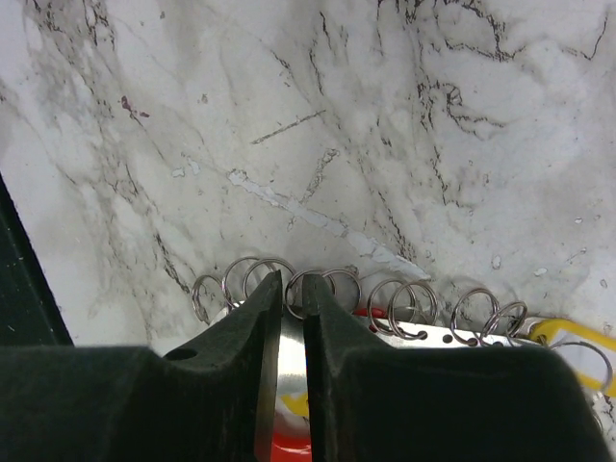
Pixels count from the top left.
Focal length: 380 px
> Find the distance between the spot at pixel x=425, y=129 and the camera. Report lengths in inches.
Approximately 5.7 inches.
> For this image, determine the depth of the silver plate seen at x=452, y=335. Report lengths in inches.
Somewhere near 6.3 inches.
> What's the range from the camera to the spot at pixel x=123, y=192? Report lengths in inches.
Close to 6.7 inches.
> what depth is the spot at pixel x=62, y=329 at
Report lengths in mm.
190 millimetres.
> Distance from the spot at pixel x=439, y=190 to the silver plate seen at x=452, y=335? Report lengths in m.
It comes to 0.062 metres.
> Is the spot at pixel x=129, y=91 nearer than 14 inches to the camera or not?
yes
